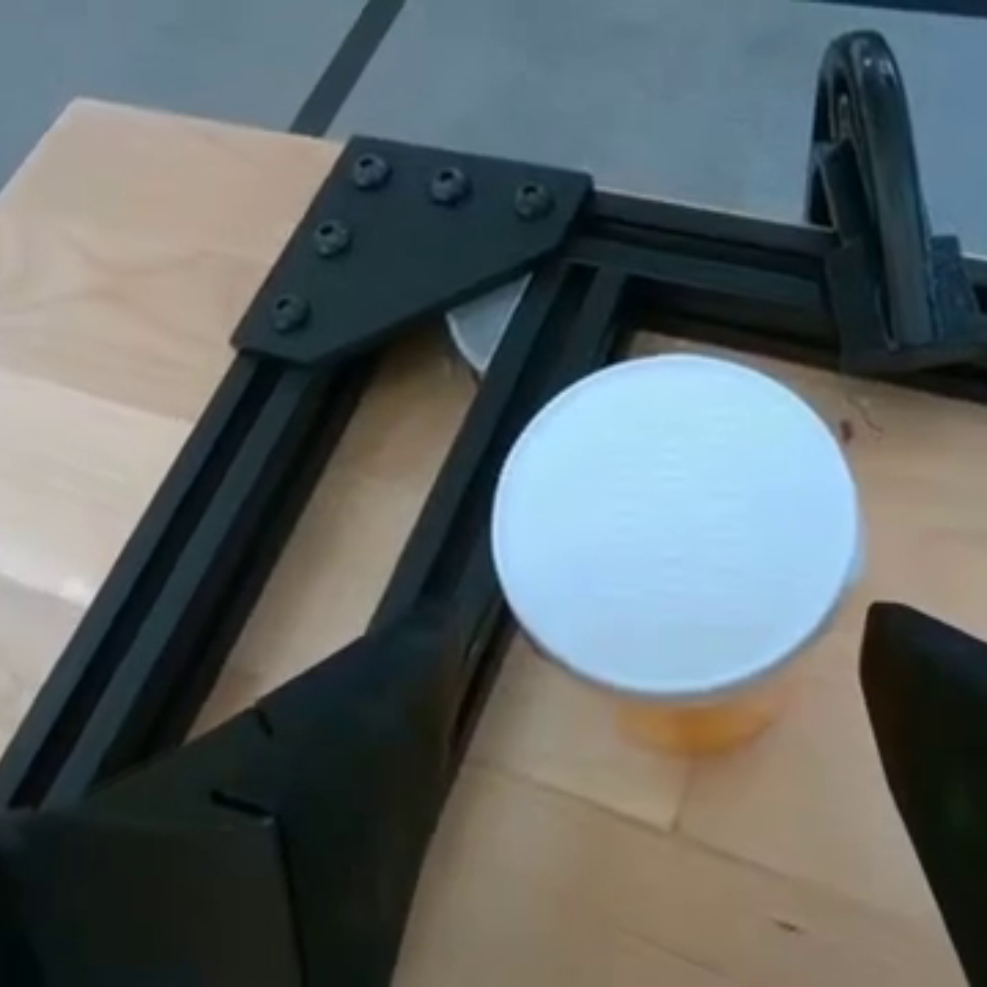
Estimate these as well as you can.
- the round white cap camera range: 11.0 centimetres.
- gripper opening for the round white cap: 4.5 centimetres.
